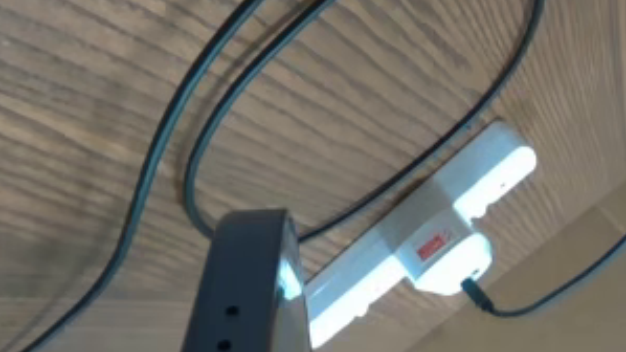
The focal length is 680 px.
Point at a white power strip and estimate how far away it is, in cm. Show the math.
Pixel: (421, 248)
Opposite edges: (391, 212), (458, 289)
Span in pixels = √((458 − 391)² + (289 − 212)²) = 102 px
Actual span ≈ 6.5 cm
Distance from the camera = focal length × actual span ÷ span in pixels = 680 × 6.5 ÷ 102 = 43.3 cm
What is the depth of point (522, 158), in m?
0.423
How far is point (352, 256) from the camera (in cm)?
44.7
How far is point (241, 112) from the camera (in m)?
0.274
